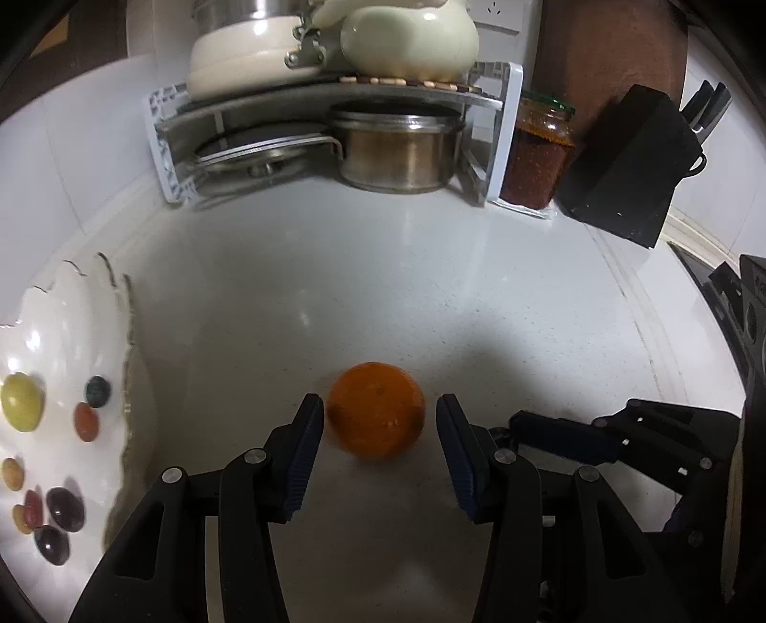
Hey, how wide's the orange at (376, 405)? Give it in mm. Somewhere near 40 mm.
